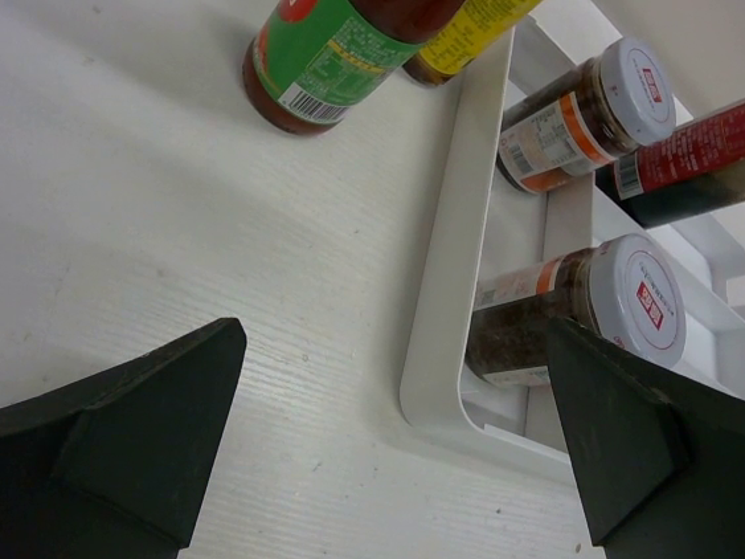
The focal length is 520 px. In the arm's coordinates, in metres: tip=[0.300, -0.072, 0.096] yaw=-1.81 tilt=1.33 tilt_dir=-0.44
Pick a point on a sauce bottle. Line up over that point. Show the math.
Sauce bottle: at (326, 40)
Where the gripper would land: (264, 372)
Offset right in the image ≈ -0.018 m (measured in the arm's xy plane; from this camera angle, the point appears right of the landing spot)
Offset up in the image ≈ 0.113 m
Image right, in the arm's axes = (cos(yaw), sin(yaw)) = (cos(-1.81), sin(-1.81)) = (-0.237, -0.972)
Image up, in the arm's axes = (-sin(yaw), cos(yaw)) = (0.972, -0.237)
Move = offset right × image right + offset up × image up = -0.018 × (-0.237, -0.972) + 0.113 × (0.972, -0.237) = (0.114, -0.009) m
Goal = tip + move = (0.300, -0.072) + (0.114, -0.009) = (0.414, -0.081) m
Length of the move = √(0.114² + (-0.009)²) = 0.114 m
Lined up before the move (within 0.02 m)? 0.114 ≥ 0.02, so no
